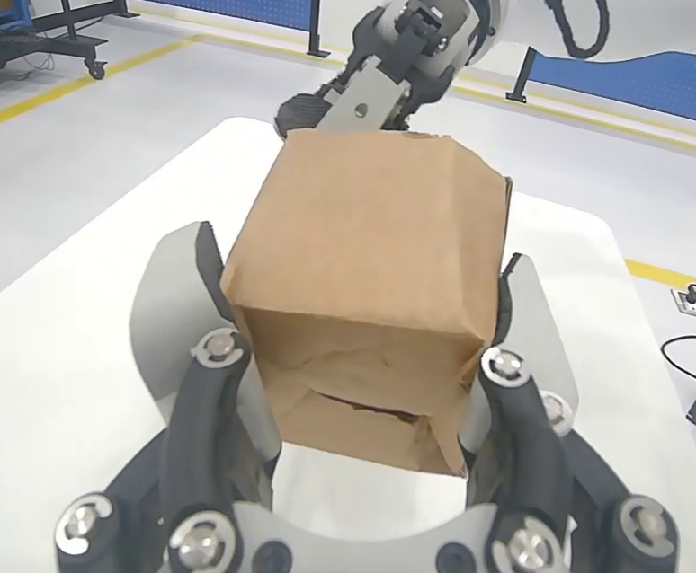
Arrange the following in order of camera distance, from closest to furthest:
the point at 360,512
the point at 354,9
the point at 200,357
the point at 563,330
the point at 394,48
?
the point at 200,357 → the point at 394,48 → the point at 360,512 → the point at 563,330 → the point at 354,9

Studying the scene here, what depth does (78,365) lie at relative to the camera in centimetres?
32.3

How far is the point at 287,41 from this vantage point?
9.385ft

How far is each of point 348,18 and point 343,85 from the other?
296.7 cm

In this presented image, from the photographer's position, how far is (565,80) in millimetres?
2584

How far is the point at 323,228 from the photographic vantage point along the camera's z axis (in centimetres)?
11.0

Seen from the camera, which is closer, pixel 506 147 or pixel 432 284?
pixel 432 284

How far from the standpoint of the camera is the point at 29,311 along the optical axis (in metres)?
0.350

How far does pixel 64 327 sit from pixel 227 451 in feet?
1.112

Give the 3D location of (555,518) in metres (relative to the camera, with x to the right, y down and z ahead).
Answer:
(0.031, 0.035, 0.063)

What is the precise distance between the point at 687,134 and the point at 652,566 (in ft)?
11.483

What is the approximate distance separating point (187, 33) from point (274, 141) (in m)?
2.917

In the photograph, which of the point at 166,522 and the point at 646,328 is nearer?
the point at 166,522

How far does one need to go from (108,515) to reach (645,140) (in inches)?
124.75

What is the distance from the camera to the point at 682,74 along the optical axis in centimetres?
236.6

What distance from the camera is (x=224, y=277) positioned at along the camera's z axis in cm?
10.2

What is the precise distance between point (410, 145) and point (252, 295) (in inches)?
2.59

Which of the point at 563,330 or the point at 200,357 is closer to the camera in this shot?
the point at 200,357

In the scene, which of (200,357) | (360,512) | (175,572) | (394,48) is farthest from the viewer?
(360,512)

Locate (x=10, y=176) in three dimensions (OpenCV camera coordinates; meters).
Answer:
(-1.185, -0.385, 1.490)

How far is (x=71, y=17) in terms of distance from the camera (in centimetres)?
250.8

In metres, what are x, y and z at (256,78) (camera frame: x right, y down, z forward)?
(-0.526, -1.194, 2.414)

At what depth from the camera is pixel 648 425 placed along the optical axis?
0.357 m
